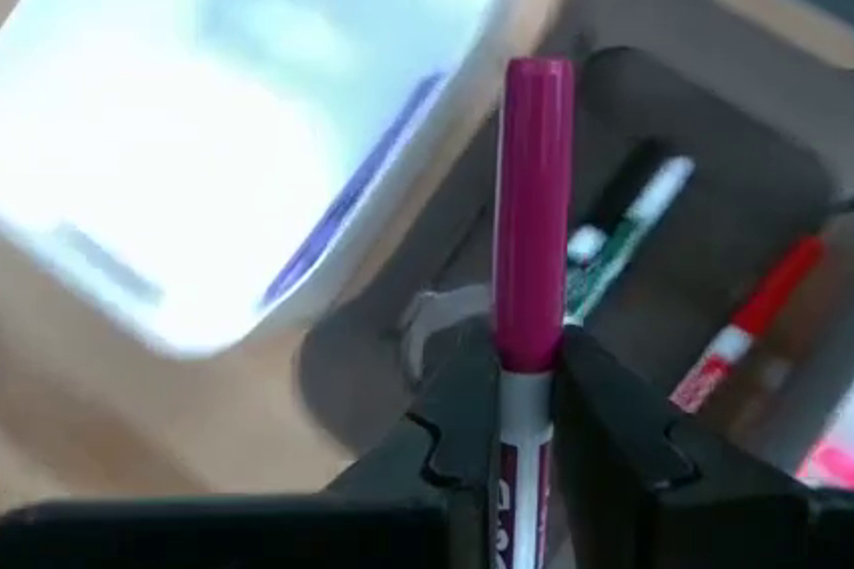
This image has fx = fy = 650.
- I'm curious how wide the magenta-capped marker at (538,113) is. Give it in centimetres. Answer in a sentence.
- The physical width of the magenta-capped marker at (538,113) comes out to 1.0 cm.
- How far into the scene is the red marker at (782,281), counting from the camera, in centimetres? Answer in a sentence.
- The camera sees the red marker at (782,281) at a depth of 24.6 cm.
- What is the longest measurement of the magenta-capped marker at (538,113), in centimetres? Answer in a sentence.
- A ruler laid along the magenta-capped marker at (538,113) would read about 4.5 cm.
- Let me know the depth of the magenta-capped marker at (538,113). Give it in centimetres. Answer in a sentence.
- In this image, the depth of the magenta-capped marker at (538,113) is roughly 9.2 cm.
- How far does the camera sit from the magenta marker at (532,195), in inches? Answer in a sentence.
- The magenta marker at (532,195) lies at roughly 3.7 in from the camera.
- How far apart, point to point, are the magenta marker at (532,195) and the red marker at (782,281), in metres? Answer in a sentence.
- As the crow flies, the magenta marker at (532,195) to the red marker at (782,281) is 0.189 m.
